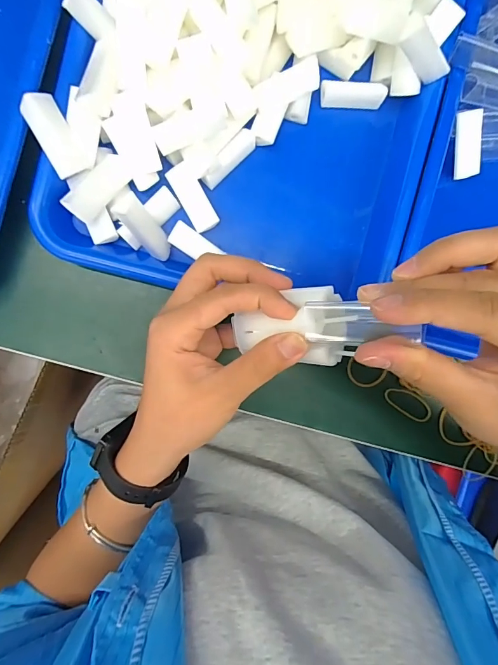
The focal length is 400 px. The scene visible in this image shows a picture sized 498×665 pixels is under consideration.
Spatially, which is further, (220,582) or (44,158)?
(44,158)

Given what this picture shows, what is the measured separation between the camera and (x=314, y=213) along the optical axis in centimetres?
30.4

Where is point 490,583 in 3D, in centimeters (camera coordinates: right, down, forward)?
(13.7, 14.2, 22.4)

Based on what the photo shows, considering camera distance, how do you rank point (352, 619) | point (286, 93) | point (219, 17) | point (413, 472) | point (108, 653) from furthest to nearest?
point (413, 472) → point (286, 93) → point (219, 17) → point (352, 619) → point (108, 653)

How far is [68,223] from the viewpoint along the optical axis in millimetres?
259

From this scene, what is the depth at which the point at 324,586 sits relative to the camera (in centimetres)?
22.6

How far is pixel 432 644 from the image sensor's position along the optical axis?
0.202 meters

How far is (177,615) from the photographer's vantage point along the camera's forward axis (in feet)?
0.650

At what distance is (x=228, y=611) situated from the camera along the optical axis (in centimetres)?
20.3

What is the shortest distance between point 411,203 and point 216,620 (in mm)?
288

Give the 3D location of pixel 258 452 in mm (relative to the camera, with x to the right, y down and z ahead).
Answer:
(9, 115, 380)

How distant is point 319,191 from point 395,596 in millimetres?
268

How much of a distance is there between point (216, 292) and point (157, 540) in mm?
163

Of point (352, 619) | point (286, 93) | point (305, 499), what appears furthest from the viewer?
point (305, 499)

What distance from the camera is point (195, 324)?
20.5 centimetres

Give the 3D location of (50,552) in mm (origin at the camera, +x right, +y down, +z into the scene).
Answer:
(-151, 167, 300)

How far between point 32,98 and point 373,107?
0.766ft

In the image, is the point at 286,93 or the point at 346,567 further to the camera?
the point at 286,93

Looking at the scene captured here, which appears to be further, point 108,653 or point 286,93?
point 286,93

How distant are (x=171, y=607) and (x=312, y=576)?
8.3 centimetres

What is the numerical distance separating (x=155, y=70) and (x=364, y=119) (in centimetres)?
15.7

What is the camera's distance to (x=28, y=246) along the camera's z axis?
0.281 metres

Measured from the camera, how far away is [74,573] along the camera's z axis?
29.3cm
